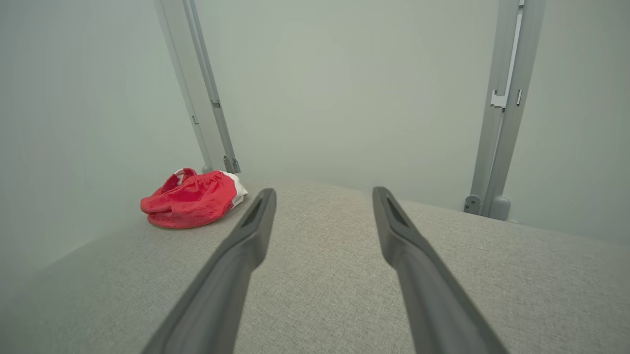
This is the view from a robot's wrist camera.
Which of the two, pixel (280, 332) or pixel (458, 245), is further from the camera?
Pixel (458, 245)
Which is closest to the camera between pixel (137, 158) and pixel (561, 287)?
Pixel (561, 287)
From where this photo was taken, how far away is pixel (318, 267)?
290 millimeters
At what distance from the camera does pixel (439, 159) appear?
654 millimeters
Estimate depth: pixel (222, 203).
406 millimeters
